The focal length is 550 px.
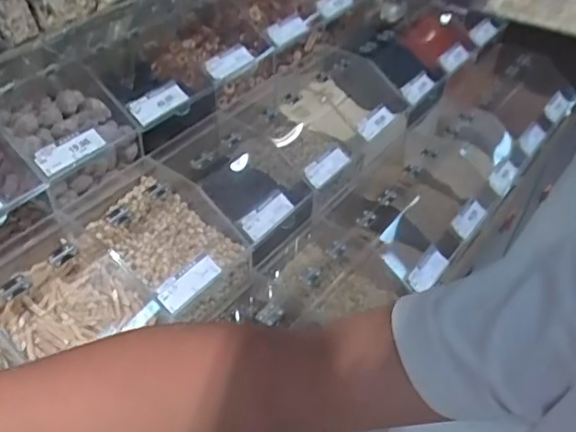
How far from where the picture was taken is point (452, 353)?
0.818 ft

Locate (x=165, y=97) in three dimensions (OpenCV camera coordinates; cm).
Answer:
(-18.6, -18.0, 83.1)

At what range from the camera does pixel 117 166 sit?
837 mm

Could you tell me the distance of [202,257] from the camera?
0.764m

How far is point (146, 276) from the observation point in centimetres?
80.2

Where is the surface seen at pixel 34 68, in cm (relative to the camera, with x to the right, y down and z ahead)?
(-39.7, -23.2, 85.1)

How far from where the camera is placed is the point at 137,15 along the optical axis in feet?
3.131

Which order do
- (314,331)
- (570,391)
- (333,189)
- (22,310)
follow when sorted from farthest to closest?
(333,189) → (22,310) → (314,331) → (570,391)

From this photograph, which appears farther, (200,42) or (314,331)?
(200,42)

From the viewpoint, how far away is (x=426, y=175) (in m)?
1.055

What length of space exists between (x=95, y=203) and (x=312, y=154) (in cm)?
37.6

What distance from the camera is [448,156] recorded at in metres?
1.064

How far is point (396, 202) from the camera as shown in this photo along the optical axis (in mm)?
991

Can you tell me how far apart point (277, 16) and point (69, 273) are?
567 millimetres

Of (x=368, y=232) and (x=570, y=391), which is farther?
(x=368, y=232)

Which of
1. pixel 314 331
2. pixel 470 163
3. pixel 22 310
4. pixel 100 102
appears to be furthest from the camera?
pixel 470 163

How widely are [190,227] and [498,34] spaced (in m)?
0.731

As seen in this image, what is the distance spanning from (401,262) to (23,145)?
2.282ft

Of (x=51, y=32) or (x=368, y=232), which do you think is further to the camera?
(x=368, y=232)

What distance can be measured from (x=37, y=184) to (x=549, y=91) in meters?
1.007

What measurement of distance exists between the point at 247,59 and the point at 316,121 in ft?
0.628

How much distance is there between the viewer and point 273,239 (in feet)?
2.821

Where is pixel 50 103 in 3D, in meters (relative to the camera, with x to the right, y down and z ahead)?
(-0.342, -0.162, 0.785)
